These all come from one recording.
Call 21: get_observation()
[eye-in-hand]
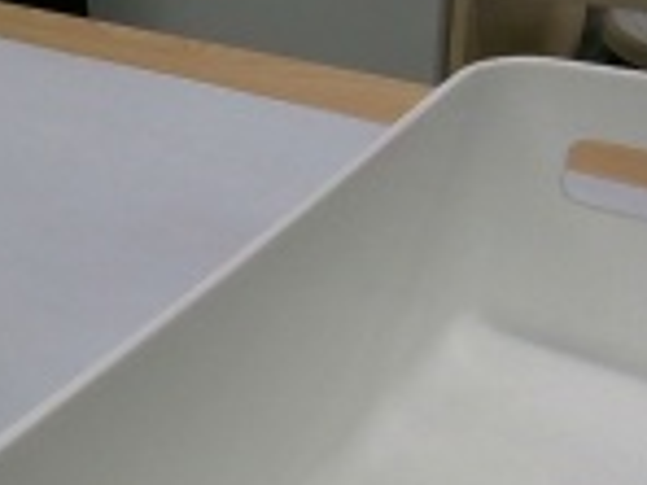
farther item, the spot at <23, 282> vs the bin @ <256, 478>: spot at <23, 282>
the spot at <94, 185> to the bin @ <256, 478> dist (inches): 9.0
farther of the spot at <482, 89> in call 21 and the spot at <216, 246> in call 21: spot at <216, 246> in call 21
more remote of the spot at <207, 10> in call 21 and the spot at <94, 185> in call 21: spot at <207, 10> in call 21
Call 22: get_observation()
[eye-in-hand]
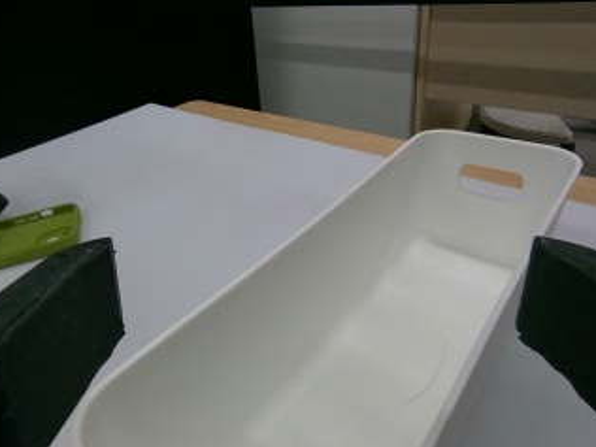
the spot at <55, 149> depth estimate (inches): 23.2
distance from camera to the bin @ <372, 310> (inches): 11.0
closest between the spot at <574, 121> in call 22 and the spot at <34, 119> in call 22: spot at <34, 119> in call 22
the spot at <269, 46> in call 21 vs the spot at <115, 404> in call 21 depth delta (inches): 61.9
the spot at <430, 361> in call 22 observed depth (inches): 9.6
